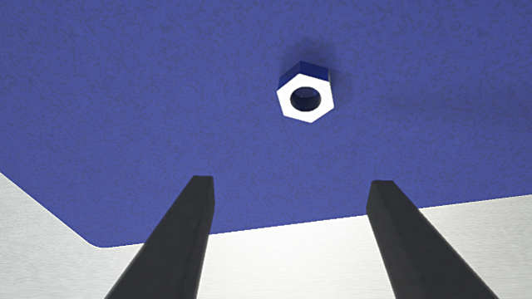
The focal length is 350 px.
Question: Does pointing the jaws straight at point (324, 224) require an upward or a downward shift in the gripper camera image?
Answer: down

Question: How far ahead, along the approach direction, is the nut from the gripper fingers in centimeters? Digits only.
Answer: 7.8

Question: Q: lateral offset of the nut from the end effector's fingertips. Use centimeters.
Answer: 1.2 right

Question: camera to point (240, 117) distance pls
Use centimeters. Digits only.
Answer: 20.4

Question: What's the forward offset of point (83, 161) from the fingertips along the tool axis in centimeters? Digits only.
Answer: 11.3

